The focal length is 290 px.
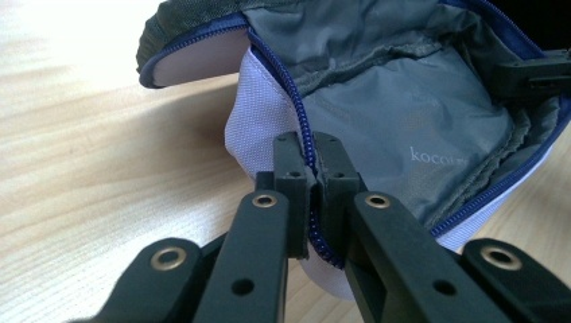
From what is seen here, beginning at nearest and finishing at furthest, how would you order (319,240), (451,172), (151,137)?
(319,240), (451,172), (151,137)

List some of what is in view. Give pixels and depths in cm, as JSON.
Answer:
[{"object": "blue zipper", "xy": [302, 115], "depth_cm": 11.0}]

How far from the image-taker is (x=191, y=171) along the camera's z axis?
0.186 metres

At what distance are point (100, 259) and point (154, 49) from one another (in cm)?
11.1

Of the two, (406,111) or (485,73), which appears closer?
(406,111)

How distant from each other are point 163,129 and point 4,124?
8.7 cm

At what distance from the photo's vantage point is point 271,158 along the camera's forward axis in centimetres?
13.9

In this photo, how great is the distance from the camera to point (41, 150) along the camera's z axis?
6.66 inches

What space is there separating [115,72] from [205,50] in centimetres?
10.4

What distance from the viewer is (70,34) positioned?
0.731 feet

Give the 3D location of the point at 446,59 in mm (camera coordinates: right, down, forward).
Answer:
(118, -75, 213)

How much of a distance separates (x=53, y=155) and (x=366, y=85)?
0.641ft

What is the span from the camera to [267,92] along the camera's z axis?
12.8cm

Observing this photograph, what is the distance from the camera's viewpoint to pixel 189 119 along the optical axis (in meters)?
0.208

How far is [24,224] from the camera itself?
0.147 meters

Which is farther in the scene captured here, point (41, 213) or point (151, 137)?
point (151, 137)

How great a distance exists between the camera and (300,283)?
0.166 meters

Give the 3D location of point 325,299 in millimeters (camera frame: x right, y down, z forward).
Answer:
(22, 78, 165)
